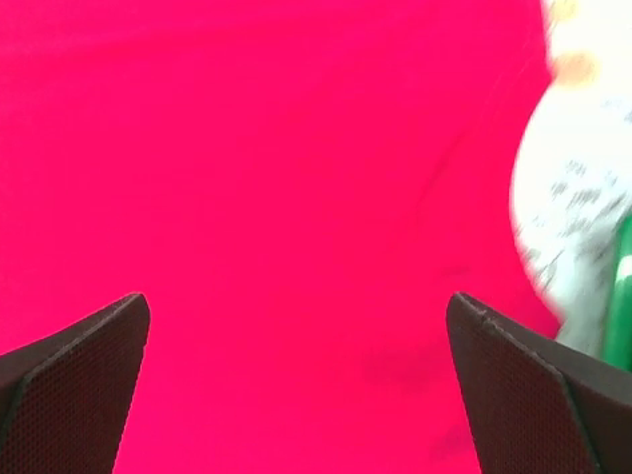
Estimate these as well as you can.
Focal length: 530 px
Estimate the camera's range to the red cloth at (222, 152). 14.0 inches
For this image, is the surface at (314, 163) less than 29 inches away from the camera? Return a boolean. True
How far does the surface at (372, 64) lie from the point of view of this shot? 13.3 inches
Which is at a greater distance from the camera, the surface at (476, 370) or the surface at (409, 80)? The surface at (409, 80)
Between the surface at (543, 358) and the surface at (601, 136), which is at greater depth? The surface at (601, 136)
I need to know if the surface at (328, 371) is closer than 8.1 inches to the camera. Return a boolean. False
